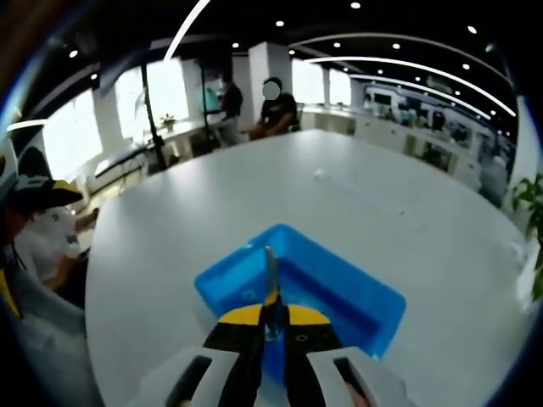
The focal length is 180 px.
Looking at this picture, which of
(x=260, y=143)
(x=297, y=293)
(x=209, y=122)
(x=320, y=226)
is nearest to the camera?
(x=297, y=293)

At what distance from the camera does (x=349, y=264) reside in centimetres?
15.9

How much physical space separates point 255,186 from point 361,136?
7.681ft

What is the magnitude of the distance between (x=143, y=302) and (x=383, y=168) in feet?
2.242

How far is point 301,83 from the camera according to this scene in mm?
3789

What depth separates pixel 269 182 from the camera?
0.423 metres

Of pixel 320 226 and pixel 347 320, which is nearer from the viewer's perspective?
pixel 347 320

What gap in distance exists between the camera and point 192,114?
3.225 metres

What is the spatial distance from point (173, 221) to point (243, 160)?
1.072 ft

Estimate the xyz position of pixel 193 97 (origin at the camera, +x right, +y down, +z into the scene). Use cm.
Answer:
(-177.5, -263.6, 301.5)

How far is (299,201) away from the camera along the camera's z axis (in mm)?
351

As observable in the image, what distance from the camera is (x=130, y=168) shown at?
291.1 cm

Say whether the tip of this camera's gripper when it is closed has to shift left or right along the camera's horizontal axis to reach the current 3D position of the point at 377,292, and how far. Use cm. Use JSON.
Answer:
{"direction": "right", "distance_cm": 9.5}

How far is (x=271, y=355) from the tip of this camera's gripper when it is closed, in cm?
6.9

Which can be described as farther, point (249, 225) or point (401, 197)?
point (401, 197)

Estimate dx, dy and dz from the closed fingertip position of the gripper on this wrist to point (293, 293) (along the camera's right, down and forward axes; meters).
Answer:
(0.018, 0.026, 0.067)

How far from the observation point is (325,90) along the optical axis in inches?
168.46

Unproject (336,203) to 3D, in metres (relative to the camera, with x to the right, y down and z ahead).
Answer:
(0.123, -0.026, 0.339)

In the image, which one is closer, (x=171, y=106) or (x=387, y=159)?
(x=387, y=159)

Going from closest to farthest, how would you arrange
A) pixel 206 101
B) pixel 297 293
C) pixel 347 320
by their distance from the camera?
pixel 347 320 < pixel 297 293 < pixel 206 101

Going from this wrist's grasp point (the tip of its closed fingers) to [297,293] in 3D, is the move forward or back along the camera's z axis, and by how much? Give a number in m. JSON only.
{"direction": "forward", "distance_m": 0.067}

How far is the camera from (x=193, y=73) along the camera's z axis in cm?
268.6

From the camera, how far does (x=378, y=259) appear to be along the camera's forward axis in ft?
0.736

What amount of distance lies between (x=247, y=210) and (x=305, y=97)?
502.0 centimetres

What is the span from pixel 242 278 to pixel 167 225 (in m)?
0.212

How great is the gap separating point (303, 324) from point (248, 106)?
4363 mm

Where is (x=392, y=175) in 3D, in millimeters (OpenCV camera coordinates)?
(358, -124, 450)
